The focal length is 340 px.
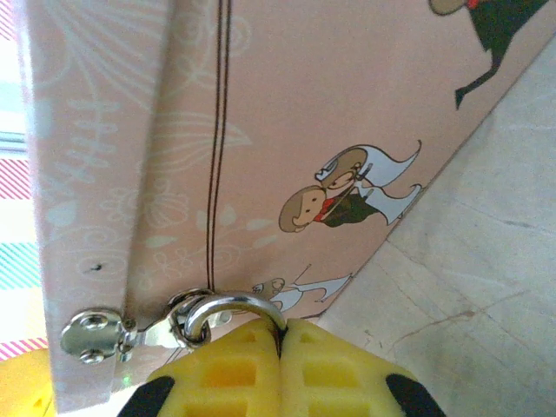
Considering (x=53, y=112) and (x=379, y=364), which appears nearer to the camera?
(x=53, y=112)

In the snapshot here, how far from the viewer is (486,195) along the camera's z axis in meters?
0.077

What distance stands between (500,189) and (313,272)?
0.170ft

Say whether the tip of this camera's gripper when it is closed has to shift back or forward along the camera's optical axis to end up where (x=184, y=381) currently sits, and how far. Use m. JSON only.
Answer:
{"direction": "back", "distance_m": 0.031}

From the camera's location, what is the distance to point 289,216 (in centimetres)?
7.9

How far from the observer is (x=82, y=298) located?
0.069 metres

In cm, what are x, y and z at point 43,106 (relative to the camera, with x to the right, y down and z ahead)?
(-3.0, -1.3, 4.4)

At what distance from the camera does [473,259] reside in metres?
0.079

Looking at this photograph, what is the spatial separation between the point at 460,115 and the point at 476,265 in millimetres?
34

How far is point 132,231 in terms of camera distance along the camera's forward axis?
63 mm

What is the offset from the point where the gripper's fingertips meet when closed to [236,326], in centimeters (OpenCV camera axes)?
(-1.2, -0.1, 0.8)

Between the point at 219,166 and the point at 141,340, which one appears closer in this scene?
the point at 219,166

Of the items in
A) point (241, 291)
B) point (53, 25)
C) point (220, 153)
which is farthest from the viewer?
point (241, 291)

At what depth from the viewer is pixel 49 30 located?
1.52 inches

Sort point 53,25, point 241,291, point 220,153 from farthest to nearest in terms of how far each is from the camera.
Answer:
point 241,291
point 220,153
point 53,25

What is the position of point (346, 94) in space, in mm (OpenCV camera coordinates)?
(13, -20, 60)

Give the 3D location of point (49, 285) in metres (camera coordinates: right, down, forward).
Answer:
(-0.043, 0.014, 0.064)

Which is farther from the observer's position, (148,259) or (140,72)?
(148,259)

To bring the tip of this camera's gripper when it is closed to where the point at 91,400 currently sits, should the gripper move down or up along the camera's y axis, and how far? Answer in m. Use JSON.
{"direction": "down", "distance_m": 0.024}

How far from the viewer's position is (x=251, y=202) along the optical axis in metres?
0.071

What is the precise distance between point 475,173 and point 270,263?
54mm

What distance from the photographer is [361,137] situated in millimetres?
69

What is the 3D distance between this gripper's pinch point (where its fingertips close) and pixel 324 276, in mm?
24

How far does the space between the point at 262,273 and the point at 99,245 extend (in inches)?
1.68

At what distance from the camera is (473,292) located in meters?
0.079

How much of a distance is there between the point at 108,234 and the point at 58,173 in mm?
15

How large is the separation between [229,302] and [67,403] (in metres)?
0.066
